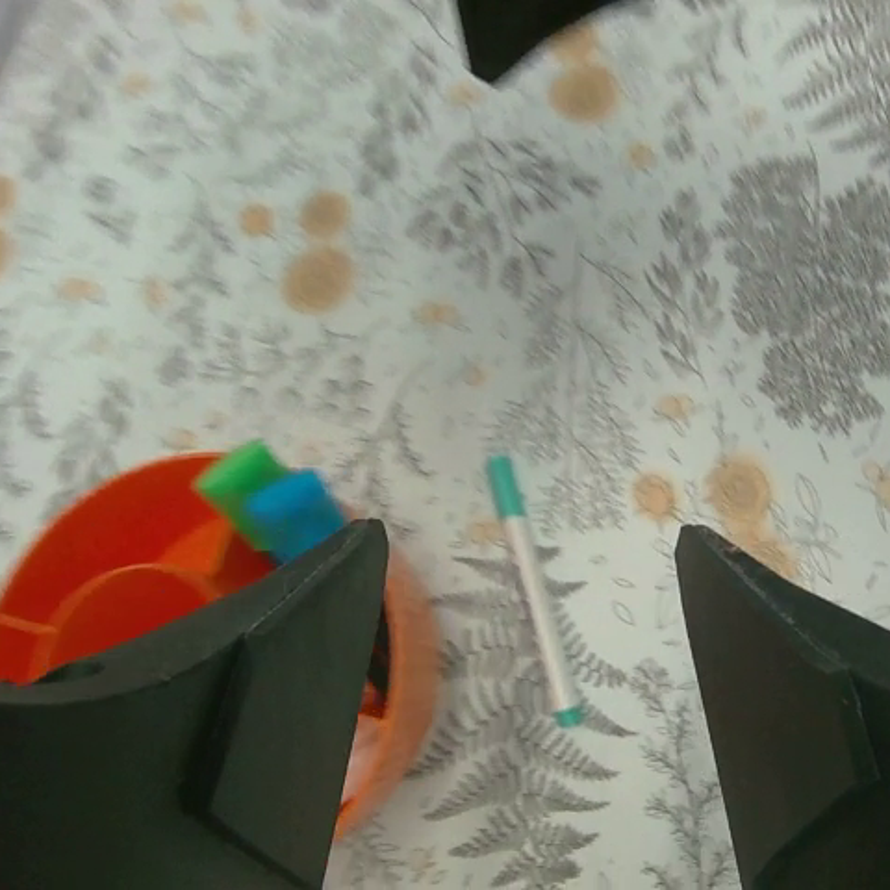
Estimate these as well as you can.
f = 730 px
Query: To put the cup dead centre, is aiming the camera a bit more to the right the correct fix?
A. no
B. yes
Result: A
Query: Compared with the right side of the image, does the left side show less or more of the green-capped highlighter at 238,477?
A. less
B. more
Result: B
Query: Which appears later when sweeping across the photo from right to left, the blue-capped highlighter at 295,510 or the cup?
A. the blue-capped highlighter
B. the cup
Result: B
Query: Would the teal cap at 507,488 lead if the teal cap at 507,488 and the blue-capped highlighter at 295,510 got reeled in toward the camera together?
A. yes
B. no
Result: B
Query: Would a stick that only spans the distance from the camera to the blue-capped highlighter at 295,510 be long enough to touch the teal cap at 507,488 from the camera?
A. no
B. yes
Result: A
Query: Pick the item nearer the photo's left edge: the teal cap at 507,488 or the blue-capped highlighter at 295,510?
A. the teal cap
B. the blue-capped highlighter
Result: B
